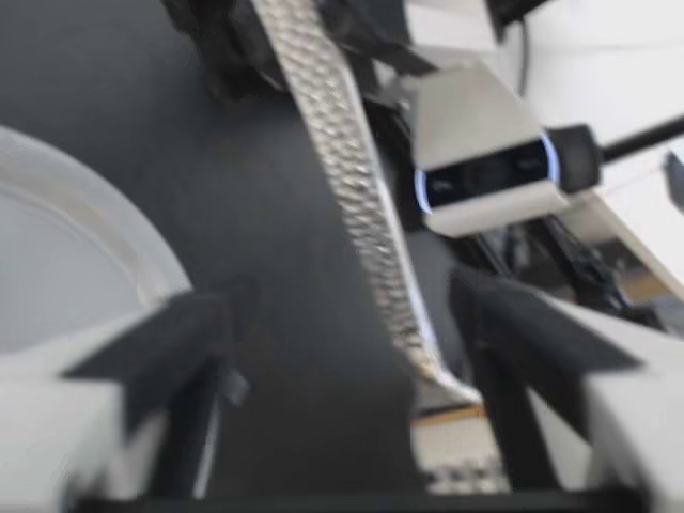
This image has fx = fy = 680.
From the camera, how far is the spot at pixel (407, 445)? 55.6 cm.
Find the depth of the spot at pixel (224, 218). 47.7 cm.
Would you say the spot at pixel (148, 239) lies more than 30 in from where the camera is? No.
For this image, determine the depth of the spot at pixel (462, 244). 72.4 cm.
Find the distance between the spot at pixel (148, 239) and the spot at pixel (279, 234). 12.6 cm.
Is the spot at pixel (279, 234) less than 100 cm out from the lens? Yes.
